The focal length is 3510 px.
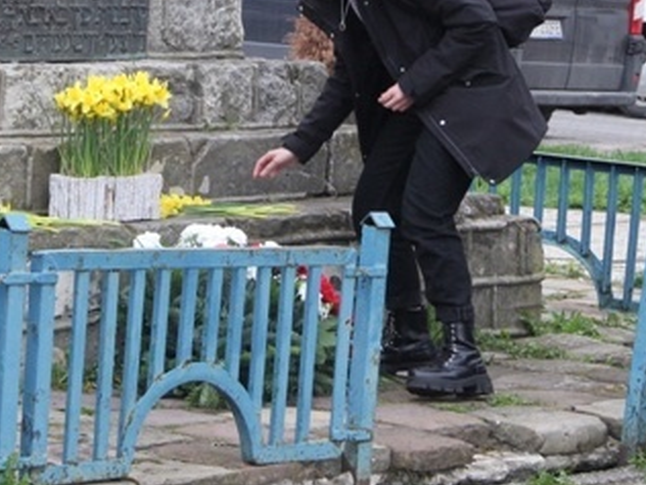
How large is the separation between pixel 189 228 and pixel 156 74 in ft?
3.52

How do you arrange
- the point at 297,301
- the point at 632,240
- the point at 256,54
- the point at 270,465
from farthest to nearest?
the point at 256,54 > the point at 632,240 > the point at 297,301 > the point at 270,465

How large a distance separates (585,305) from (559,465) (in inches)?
185

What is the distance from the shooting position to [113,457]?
26.5 ft

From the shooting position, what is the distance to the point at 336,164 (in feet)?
40.4

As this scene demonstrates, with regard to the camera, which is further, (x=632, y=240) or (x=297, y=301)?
(x=632, y=240)

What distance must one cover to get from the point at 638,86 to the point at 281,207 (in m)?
16.8

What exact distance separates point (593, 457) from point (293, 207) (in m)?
2.30

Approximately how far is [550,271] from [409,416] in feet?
20.0

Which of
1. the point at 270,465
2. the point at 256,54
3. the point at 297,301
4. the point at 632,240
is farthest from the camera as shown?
the point at 256,54

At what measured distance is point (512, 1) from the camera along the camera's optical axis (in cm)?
1025

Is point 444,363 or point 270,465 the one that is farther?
point 444,363

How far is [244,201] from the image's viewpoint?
1182 centimetres

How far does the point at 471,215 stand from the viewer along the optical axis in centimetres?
1267

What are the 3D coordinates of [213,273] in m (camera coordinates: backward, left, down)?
(-8.24, 0.26, 0.07)

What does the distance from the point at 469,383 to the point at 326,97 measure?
1136 mm

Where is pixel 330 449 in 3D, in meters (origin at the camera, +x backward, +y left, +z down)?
(-8.67, -0.02, 0.51)

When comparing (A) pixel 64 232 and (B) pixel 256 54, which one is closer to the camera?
(A) pixel 64 232

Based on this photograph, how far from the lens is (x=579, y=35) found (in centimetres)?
2460

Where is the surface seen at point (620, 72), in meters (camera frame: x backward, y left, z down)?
(-25.18, -2.14, -1.22)

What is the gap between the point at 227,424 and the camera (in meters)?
9.35

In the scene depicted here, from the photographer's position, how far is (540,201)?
45.2 feet

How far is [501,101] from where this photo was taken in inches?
403
